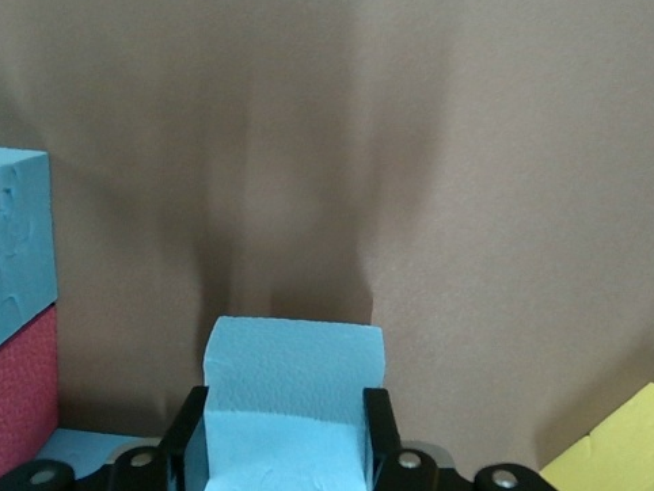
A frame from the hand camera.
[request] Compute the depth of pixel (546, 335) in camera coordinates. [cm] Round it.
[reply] 21
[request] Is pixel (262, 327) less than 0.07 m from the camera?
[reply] No
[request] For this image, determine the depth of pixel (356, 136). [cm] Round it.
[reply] 18
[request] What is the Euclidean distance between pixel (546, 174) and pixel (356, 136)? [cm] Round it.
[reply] 7
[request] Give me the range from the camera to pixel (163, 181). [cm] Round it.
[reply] 19
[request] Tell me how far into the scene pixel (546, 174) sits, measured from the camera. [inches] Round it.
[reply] 7
